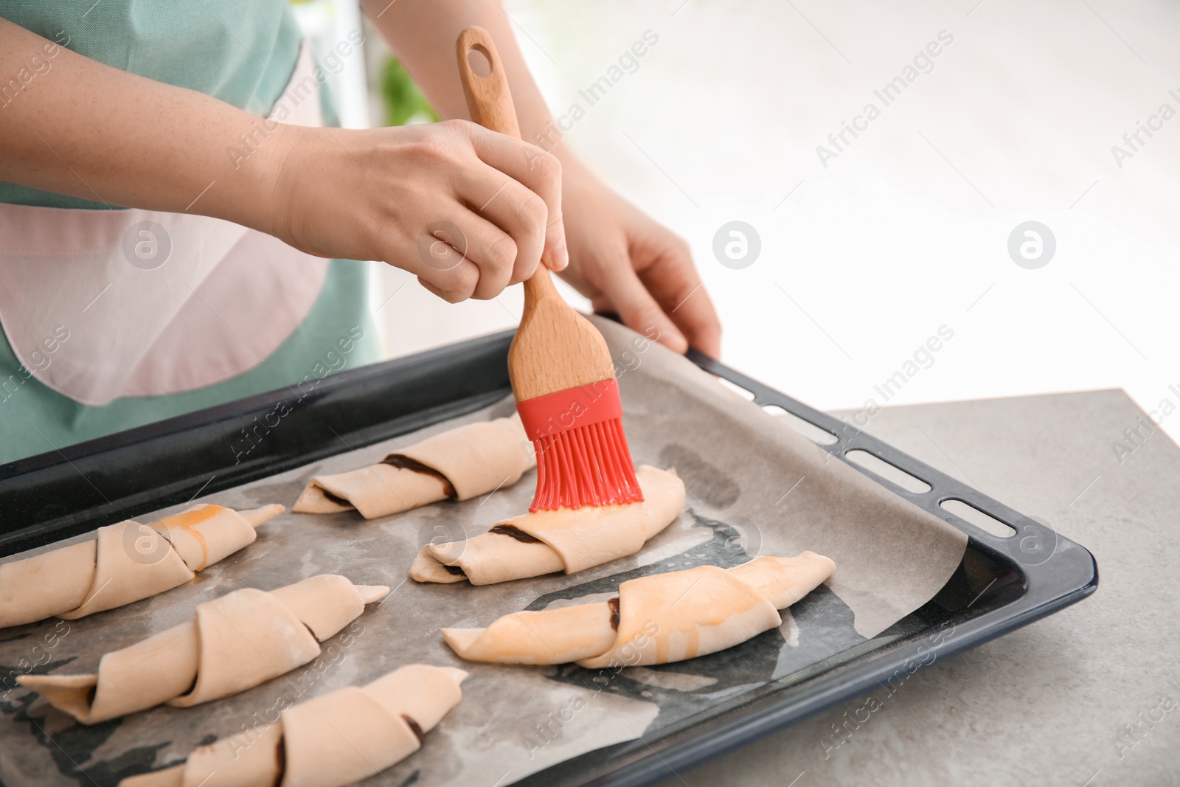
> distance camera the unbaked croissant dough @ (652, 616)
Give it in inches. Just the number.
17.4
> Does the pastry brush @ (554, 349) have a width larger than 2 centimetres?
Yes.
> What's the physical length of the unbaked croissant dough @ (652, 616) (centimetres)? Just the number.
13.2
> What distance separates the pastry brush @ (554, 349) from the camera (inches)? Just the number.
19.7
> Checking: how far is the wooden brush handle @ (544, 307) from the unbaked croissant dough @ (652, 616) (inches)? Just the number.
5.2
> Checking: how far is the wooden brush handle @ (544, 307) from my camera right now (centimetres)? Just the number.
50.3
